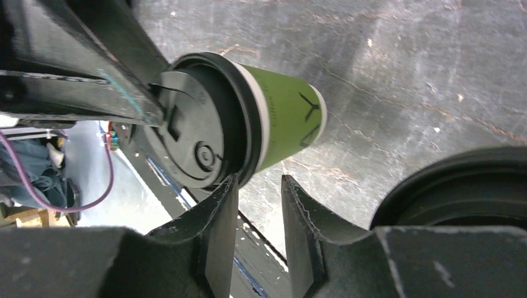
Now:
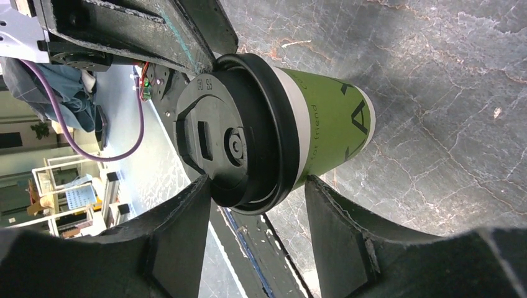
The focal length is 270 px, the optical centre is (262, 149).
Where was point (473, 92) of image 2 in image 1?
[351, 34]
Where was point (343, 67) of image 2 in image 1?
[266, 54]
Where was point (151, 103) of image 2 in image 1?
[120, 152]
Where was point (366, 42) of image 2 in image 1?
[275, 29]
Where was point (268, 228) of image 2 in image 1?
[244, 222]
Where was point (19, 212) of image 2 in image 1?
out of view
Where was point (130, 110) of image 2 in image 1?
[101, 169]
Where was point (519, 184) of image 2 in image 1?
[401, 86]
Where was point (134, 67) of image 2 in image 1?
[100, 126]
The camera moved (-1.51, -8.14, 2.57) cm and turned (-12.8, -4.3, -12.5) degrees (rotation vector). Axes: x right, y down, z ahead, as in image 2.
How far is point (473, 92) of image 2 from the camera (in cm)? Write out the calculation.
Match in image 1: (351, 34)
Lens distortion: small
Without the rotation = (351, 34) rotated by (12.8, 4.3, 12.5) degrees = (421, -22)
Disparity in y = -22 - 92 = -114 px
Pixels from centre = -22 - 149 = -171 px
Depth = (focal length × move down - pixels from centre × move ahead) / disparity = (270 × (-8.14) - (-171) × 2.57) / (-114) = (-2197.8 - (-439.47)) / (-114) = -1758.33 / (-114) = 15.4 cm
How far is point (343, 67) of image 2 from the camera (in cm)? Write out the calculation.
Match in image 1: (266, 54)
Lens distortion: small
Without the rotation = (266, 54) rotated by (12.8, 4.3, 12.5) degrees = (318, -15)
Disparity in y = -15 - 67 = -82 px
Pixels from centre = -15 - 149 = -164 px
Depth = (focal length × move down - pixels from centre × move ahead) / disparity = (270 × (-8.14) - (-164) × 2.57) / (-82) = (-2197.8 - (-421.48)) / (-82) = -1776.32 / (-82) = 21.7 cm
